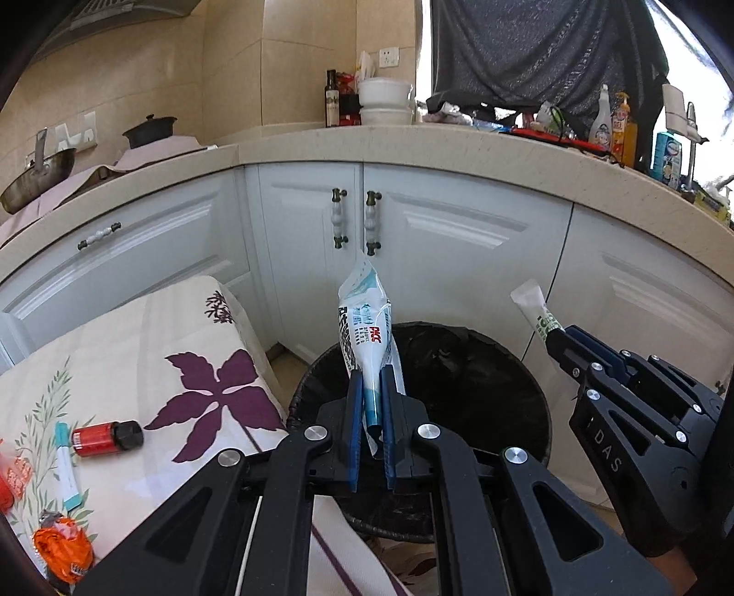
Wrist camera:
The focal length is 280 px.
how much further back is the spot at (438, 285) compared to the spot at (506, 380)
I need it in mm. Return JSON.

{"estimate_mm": 156}

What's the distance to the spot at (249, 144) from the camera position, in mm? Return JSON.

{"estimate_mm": 545}

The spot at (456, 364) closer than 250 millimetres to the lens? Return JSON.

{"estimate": false}

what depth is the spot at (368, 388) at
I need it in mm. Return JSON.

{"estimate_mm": 114}

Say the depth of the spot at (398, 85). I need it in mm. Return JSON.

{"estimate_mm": 675}

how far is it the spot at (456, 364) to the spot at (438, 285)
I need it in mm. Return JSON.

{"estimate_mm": 154}

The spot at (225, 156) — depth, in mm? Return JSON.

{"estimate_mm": 557}

